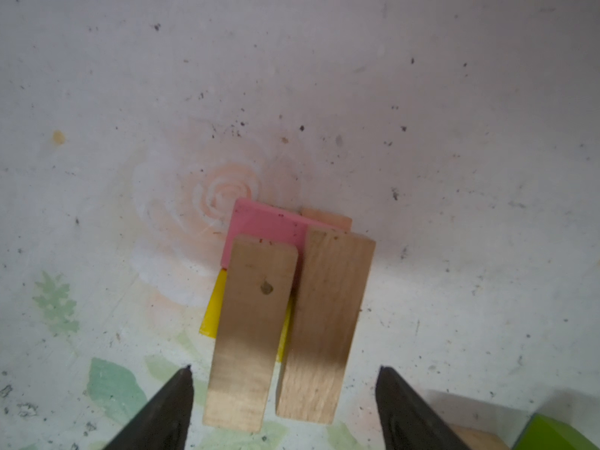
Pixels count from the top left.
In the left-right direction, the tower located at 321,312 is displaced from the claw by 1.5 centimeters to the right.
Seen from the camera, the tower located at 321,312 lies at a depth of 9.8 centimeters.
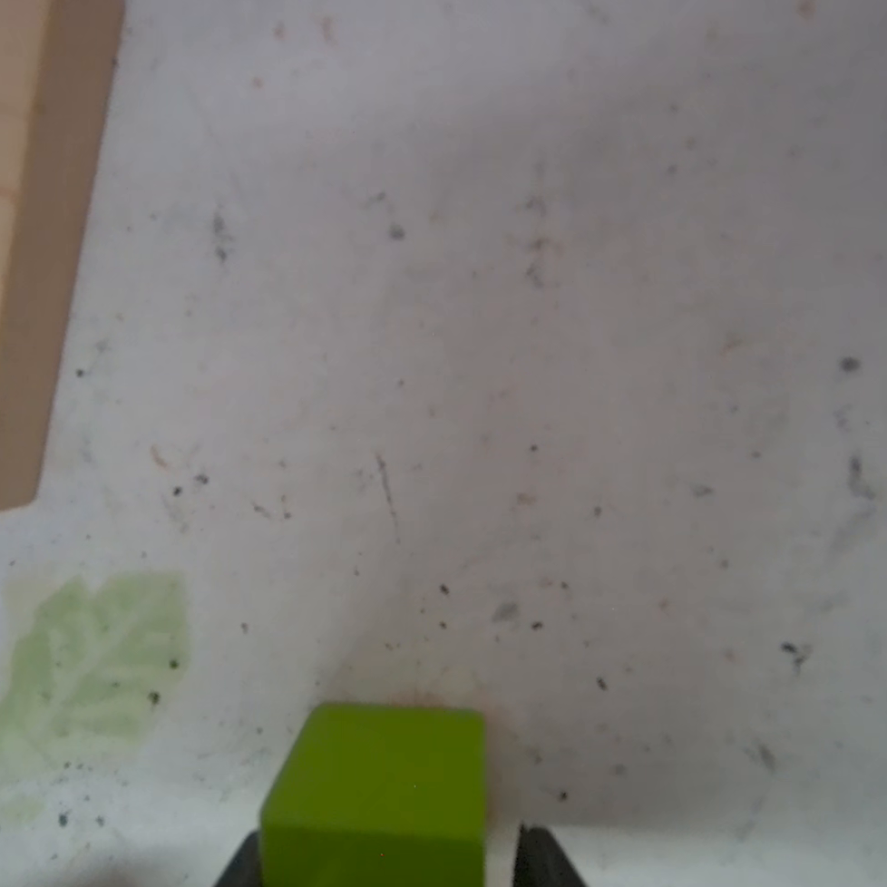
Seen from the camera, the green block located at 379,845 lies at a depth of 7.6 centimeters.
